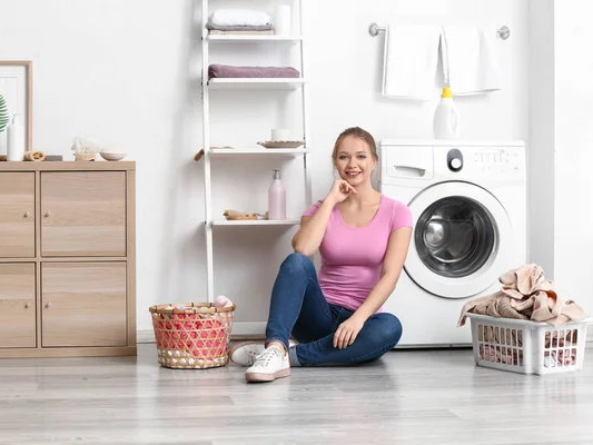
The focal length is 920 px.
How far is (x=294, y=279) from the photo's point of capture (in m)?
2.85

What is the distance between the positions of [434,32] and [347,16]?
1.20ft

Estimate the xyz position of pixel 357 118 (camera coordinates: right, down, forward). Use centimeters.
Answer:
(25, -43, 378)

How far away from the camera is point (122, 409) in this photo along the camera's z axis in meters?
2.24

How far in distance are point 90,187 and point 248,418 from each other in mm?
1392

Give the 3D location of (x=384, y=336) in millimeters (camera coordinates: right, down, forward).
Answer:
(280, 363, 2927)

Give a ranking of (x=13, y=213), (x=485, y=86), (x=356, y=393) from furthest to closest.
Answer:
(x=485, y=86) > (x=13, y=213) > (x=356, y=393)

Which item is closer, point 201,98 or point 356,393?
point 356,393

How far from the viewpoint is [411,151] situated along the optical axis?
10.9 ft

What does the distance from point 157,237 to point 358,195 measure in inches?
37.4

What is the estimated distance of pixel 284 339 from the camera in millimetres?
2784

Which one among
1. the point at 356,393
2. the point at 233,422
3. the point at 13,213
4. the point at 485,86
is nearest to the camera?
the point at 233,422

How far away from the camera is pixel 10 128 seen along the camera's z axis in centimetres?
327

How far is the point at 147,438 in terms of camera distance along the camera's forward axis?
1930 mm

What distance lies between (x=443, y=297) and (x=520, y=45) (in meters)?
1.23

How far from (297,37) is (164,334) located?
1.29 meters

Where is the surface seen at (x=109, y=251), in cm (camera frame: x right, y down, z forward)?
(-66, 10, 323)

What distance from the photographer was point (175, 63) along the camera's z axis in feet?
12.0

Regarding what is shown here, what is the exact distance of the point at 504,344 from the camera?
289 centimetres

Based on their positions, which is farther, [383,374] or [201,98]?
[201,98]

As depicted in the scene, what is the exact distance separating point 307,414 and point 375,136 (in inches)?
72.8

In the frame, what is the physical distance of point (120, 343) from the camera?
3.23 metres
